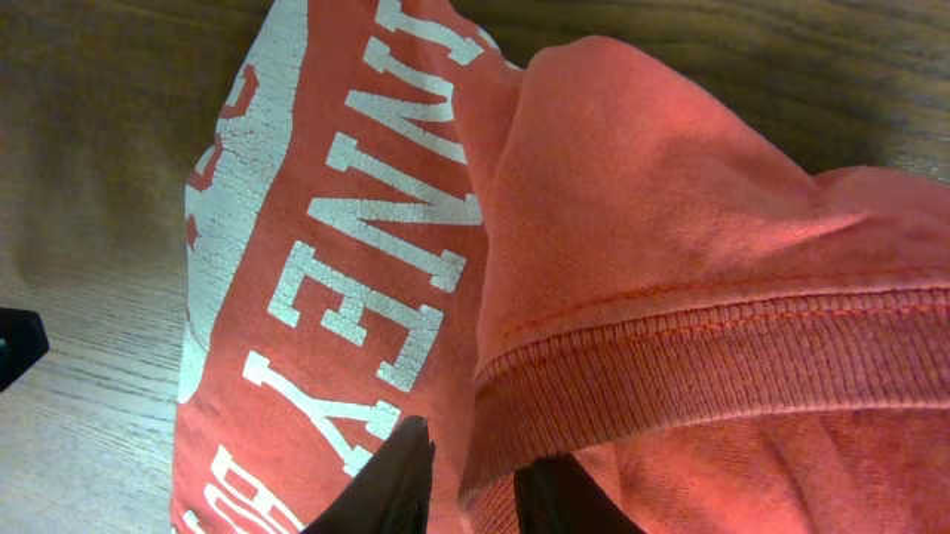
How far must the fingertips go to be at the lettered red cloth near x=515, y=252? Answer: 39 millimetres
